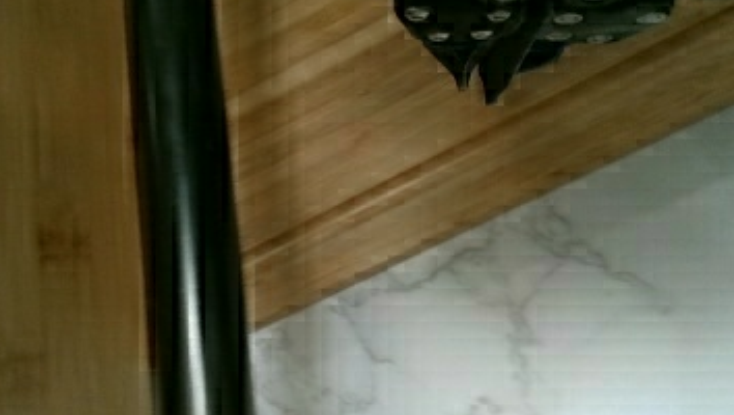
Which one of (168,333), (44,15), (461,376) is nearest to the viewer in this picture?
(168,333)

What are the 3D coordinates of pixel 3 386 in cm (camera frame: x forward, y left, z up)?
(15.4, 8.8, -4.3)

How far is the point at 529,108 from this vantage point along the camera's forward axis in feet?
0.683

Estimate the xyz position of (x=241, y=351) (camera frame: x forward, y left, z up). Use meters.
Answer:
(0.149, 0.029, -0.034)

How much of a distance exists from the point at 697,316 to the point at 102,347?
18.3 centimetres

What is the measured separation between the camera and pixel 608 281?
0.209 meters

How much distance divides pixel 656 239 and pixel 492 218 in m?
0.051

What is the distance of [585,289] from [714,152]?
5.9cm

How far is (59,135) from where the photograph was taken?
0.190 metres

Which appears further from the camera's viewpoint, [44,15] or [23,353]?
[44,15]

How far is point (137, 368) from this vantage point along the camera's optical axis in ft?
0.685

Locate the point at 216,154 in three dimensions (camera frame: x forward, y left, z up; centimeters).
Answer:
(15.5, 3.7, 1.3)

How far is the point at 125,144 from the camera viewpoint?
223mm

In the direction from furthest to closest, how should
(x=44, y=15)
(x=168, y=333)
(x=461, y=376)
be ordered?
(x=461, y=376)
(x=44, y=15)
(x=168, y=333)

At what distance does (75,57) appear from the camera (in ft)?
0.668

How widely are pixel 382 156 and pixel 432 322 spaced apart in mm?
60

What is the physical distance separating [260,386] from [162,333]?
0.306 feet

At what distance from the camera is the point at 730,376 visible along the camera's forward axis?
0.197 m

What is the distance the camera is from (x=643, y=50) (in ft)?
0.665

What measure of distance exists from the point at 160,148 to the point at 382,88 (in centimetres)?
9.1

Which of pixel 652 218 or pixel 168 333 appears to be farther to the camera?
pixel 652 218

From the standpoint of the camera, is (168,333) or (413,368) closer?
(168,333)

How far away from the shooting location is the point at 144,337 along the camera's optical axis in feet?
0.707
